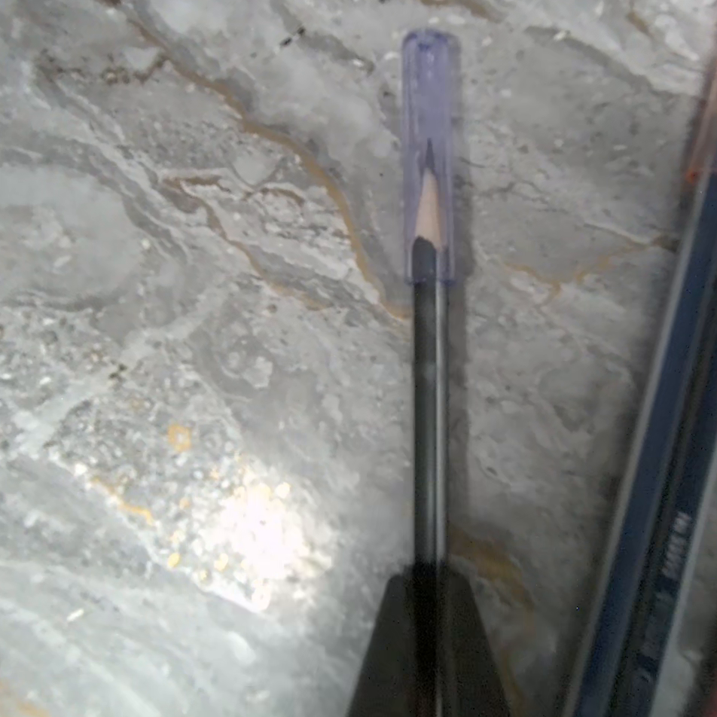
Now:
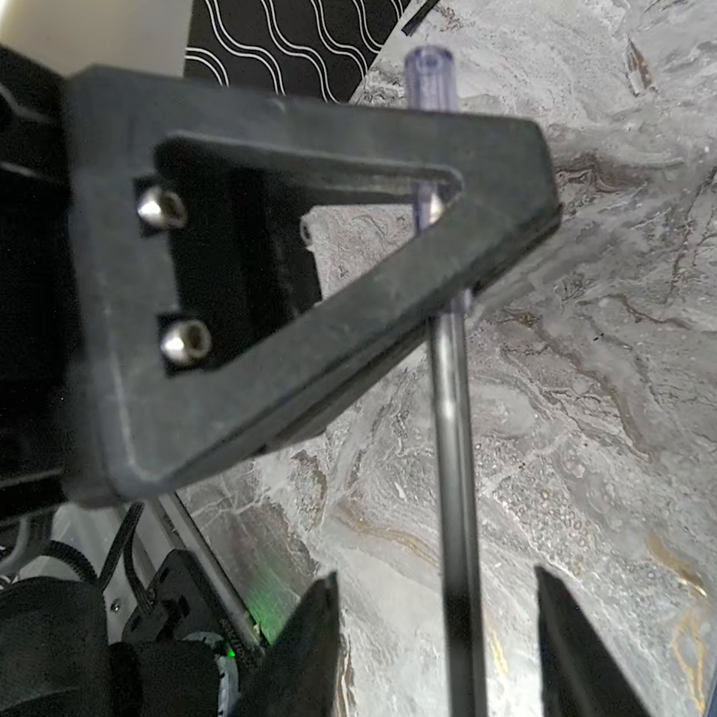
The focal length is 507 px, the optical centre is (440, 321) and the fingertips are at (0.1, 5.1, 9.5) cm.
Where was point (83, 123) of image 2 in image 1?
out of view
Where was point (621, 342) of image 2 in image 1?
[348, 51]
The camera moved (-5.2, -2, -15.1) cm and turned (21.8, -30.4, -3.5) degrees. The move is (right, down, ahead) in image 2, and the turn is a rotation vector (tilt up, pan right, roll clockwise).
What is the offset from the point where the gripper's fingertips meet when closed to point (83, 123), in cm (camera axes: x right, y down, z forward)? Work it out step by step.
In image 1: out of view, so can't triangulate
Depth by eye ≈ 8.4 cm
Right of the camera ≈ -5.9 cm
Down from the camera ≈ -3.1 cm
Offset = (right, down, depth) − fingertips = (-5.9, -3.1, 8.4) − (0.1, 5.1, 9.5) = (-6.0, -8.2, -1.1) cm
Would the fingertips close on that exact spot? no
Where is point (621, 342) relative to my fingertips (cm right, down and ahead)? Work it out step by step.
In image 1: (348, 51)
Lens distortion: small, but non-square pixels can throw off triangulation
Depth by eye ≈ 26.5 cm
Right of the camera = (x − centre x) × depth / focal length = (621 − 440) × 26.5 / 507 = 9.5 cm
Down from the camera = (y − centre y) × depth / focal length = (342 − 321) × 26.5 / 507 = 1.1 cm
Offset = (right, down, depth) − fingertips = (9.5, 1.1, 26.5) − (0.1, 5.1, 9.5) = (9.4, -4.0, 17.0) cm
Would the fingertips close on that exact spot? no
